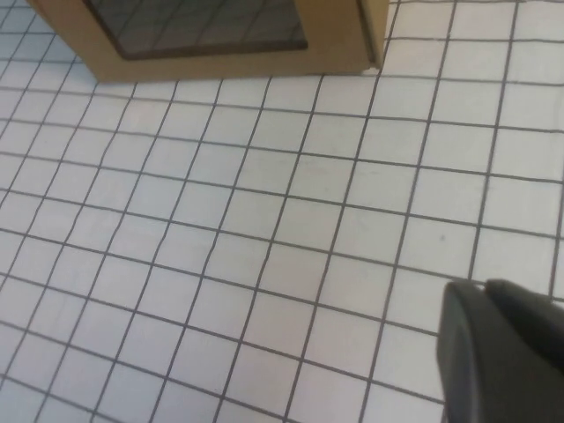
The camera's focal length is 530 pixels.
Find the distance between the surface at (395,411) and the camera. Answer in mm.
Its depth is about 337 mm.
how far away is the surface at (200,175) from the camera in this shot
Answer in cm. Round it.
Approximately 46 cm.
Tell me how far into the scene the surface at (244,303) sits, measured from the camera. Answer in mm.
Depth: 401 mm.
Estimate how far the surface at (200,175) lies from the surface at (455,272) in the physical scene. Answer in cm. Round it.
I'd say 23 cm.
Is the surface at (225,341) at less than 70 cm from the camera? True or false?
True.
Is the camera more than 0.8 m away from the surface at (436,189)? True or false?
False.
